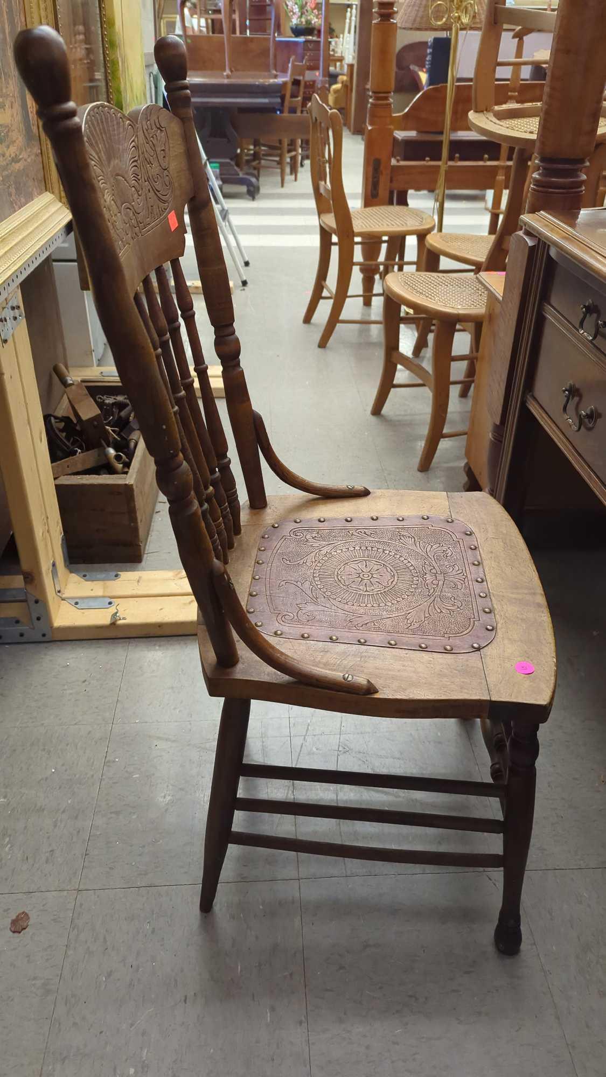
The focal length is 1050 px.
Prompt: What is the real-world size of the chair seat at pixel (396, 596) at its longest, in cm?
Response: 36.0 cm.

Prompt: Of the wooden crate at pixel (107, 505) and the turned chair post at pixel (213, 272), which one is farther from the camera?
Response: The wooden crate.

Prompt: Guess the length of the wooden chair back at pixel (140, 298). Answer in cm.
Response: 64.3 cm.

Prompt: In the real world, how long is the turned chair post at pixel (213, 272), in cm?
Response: 54.6 cm.

